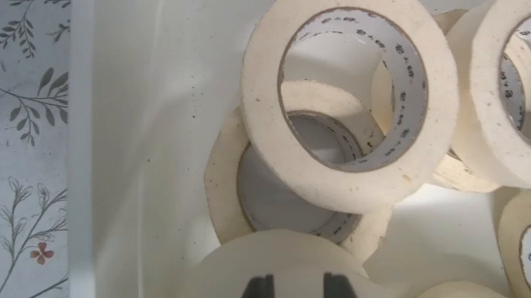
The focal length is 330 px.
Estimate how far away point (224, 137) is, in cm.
19.0
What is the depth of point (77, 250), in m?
0.13
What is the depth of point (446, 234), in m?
0.24
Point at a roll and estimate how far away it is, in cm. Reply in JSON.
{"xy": [345, 4], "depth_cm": 17.1}
